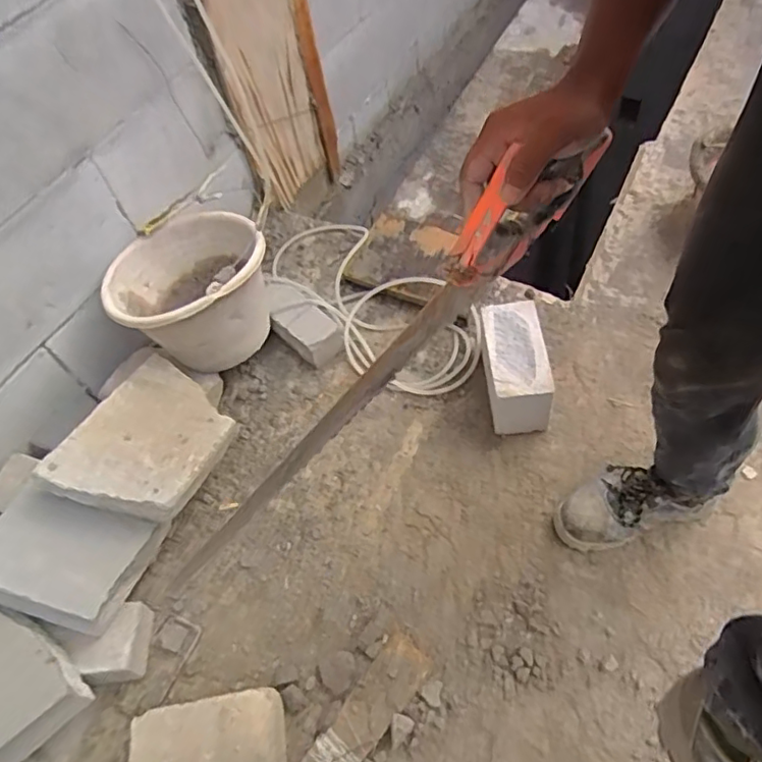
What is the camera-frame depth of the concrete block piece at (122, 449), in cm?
98.8
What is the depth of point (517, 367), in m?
1.057
